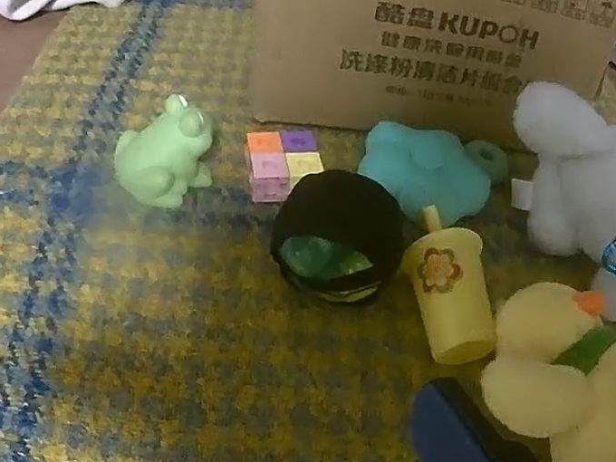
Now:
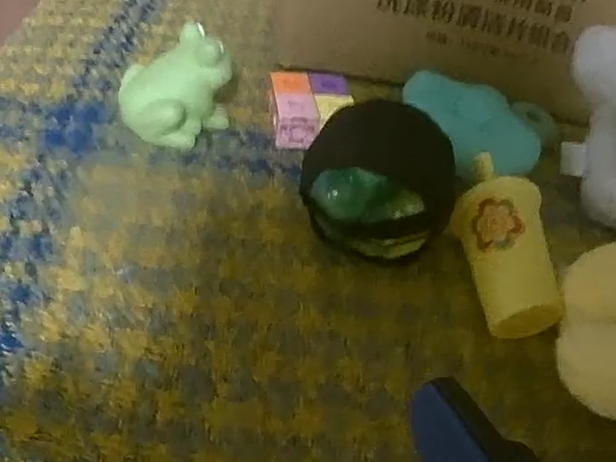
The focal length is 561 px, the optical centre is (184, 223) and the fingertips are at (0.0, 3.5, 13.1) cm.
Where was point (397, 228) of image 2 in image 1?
[351, 281]
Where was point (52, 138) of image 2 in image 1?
[59, 201]
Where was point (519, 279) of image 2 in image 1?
[457, 317]
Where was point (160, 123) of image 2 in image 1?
[152, 188]
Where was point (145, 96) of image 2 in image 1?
[138, 162]
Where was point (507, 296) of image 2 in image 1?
[448, 332]
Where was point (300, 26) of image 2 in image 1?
[272, 86]
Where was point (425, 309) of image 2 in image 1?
[379, 342]
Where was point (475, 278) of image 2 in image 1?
[422, 315]
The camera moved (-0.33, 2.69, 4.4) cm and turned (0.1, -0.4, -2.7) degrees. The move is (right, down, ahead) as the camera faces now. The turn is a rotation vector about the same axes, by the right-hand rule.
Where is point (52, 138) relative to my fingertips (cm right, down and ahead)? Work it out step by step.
Match in image 1: (59, 201)
Lens distortion: small
Corrected for the turn = (59, 201) rotated by (-0.1, 0.4, 2.7) degrees = (64, 196)
Shift in y = 196 − 138 = 58 px
Pixels from centre = 196 − 223 = -27 px
Depth = (focal length × move down − pixels from centre × move ahead) / shift = (561 × 2.69 − (-27) × 4.4) / 58 = (1509.09 − (-118.8)) / 58 = 1627.89 / 58 = 28.1 cm
Right of the camera ≈ -6.7 cm
Down from the camera ≈ -4.4 cm
Offset = (right, down, depth) − fingertips = (-6.7, -4.4, 28.1) − (0.0, 3.5, 13.1) = (-6.7, -7.9, 15.0) cm
Between the fingers? no
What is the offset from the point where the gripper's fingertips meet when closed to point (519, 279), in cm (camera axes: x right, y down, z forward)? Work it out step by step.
Match in image 1: (457, 317)
Lens distortion: too large to triangulate
Depth ≈ 17.6 cm
Right of the camera ≈ 12.1 cm
Down from the camera ≈ 2.0 cm
Offset = (right, down, depth) − fingertips = (12.1, 2.0, 17.6) − (0.0, 3.5, 13.1) = (12.1, -1.5, 4.5) cm
Between the fingers? no
